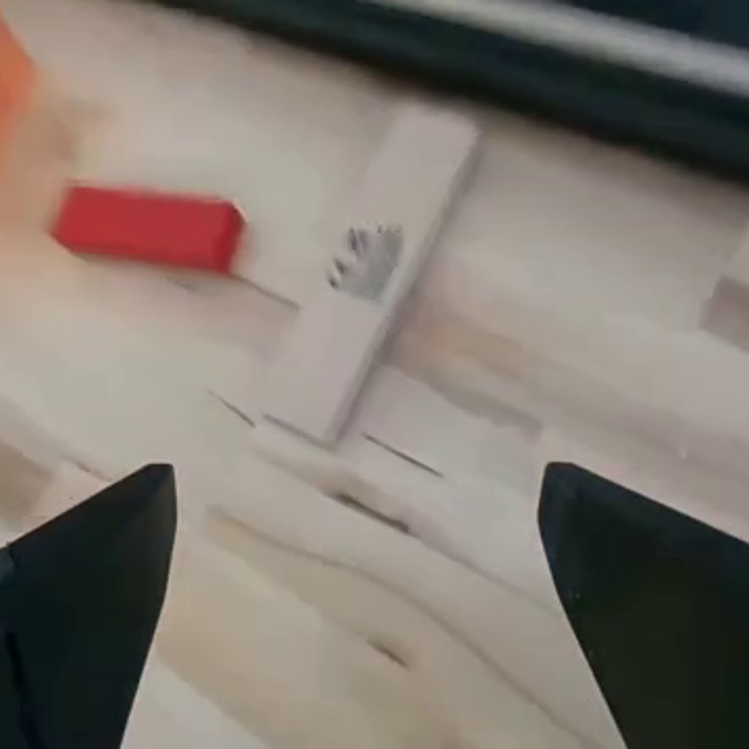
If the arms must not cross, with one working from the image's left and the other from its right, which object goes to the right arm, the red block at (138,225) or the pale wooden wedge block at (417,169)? The pale wooden wedge block.
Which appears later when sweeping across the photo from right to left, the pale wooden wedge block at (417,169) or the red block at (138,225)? The red block.
